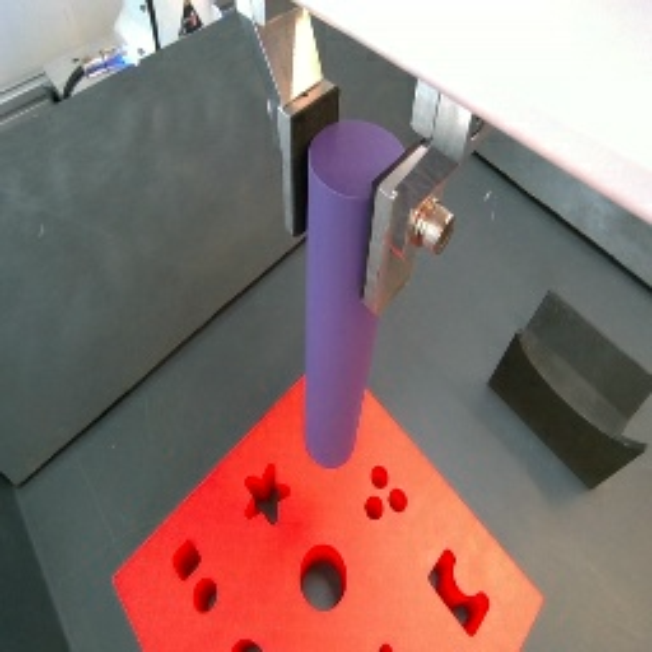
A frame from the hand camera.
depth at point (19, 388): 0.36 m
depth diff point (643, 385) - the purple cylinder peg at (340, 296): 0.23 m
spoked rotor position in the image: Not in this picture
farther one between point (54, 457) and point (355, 482): Point (54, 457)
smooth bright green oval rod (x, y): Not in this picture
